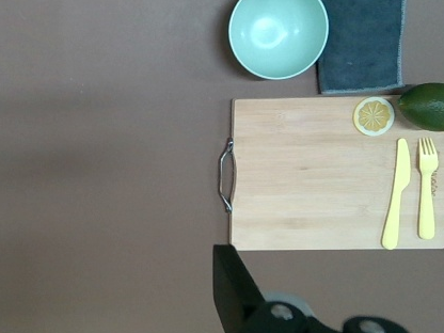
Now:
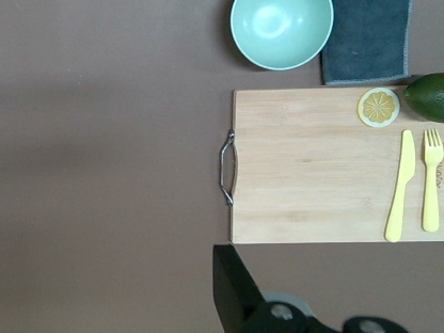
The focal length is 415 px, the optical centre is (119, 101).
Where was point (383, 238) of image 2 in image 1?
[380, 245]
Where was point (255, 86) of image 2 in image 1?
[253, 95]
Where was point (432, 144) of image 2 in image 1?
[427, 152]
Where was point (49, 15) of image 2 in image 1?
[54, 26]
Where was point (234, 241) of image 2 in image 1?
[233, 245]
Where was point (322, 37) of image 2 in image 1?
[318, 48]
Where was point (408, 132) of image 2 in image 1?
[403, 141]
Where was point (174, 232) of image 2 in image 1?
[174, 237]
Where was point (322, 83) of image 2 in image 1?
[319, 93]
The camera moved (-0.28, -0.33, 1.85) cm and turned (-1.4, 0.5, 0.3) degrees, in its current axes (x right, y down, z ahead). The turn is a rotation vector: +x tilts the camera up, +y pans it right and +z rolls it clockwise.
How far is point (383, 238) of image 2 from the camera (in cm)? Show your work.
In image 1: (380, 245)
Lens distortion: small
Without the rotation = (380, 245) rotated by (1.4, -0.5, -0.3) degrees = (374, 232)
Shift in x = 374 - 383 = -9 px, too small to triangulate
Depth ≈ 61.8 cm
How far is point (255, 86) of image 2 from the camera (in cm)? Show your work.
In image 1: (253, 95)
Lens distortion: small
Without the rotation = (253, 95) rotated by (1.4, -0.5, -0.3) degrees = (249, 84)
Shift in x = 249 - 255 = -6 px, too small to triangulate
Depth ≈ 59.7 cm
